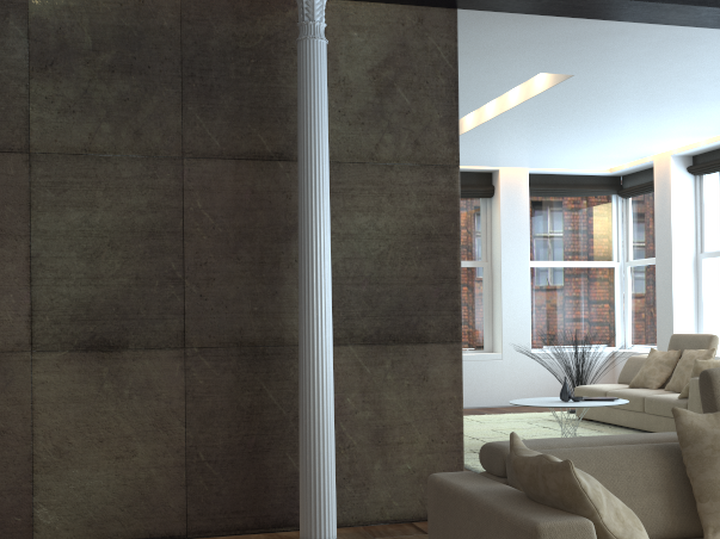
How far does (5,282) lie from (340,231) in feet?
5.70

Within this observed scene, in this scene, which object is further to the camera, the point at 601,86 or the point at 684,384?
the point at 684,384

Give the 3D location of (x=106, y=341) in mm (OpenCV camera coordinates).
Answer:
(-1296, 373, 5537)

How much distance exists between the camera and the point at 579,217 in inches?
548

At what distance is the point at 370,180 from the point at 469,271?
25.4 ft

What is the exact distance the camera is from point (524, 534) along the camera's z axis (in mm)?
2850

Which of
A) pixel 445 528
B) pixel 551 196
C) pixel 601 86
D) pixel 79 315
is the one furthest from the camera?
pixel 551 196

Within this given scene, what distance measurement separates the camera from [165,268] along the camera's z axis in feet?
18.5

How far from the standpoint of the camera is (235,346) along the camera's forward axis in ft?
18.7

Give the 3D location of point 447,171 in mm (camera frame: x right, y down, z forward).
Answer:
(495, -558, 6005)

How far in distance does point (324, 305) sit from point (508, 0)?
1.99 meters

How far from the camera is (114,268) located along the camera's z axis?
5565 mm

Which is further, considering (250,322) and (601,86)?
(601,86)

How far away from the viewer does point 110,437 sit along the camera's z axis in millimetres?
5518

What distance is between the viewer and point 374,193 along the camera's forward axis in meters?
5.90

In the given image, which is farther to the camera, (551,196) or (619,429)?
(551,196)

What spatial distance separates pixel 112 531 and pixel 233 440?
76 centimetres

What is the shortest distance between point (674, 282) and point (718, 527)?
30.0 ft

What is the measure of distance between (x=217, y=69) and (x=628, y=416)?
6039 millimetres

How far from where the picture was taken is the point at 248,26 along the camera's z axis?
579cm

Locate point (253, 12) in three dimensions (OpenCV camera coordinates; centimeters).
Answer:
(-57, -138, 579)

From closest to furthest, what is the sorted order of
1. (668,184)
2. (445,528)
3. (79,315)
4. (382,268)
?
(445,528)
(79,315)
(382,268)
(668,184)

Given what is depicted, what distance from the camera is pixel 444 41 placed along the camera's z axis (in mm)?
6038
